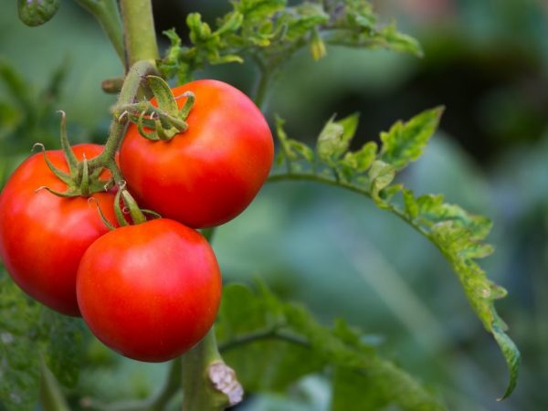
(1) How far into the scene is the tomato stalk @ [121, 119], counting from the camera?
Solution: It's 25.1 inches away.
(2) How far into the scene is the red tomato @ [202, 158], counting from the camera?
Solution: It's 25.0 inches away.
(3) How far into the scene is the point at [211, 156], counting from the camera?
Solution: It's 25.0 inches away.
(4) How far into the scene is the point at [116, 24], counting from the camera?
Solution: It's 28.6 inches away.
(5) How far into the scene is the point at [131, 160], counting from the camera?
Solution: It's 25.3 inches away.
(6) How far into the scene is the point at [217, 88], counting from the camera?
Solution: It's 25.6 inches away.
